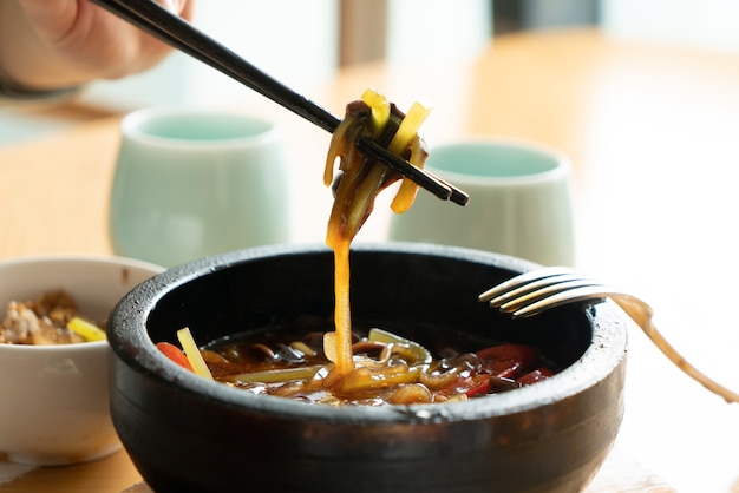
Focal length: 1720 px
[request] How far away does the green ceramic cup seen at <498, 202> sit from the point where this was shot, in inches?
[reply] I'd estimate 30.4 inches.
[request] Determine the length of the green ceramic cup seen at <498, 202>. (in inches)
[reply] Looks like 3.2 inches.
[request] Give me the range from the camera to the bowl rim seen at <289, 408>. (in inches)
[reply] About 21.5 inches from the camera.
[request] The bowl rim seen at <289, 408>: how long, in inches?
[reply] I make the bowl rim seen at <289, 408> about 6.8 inches.
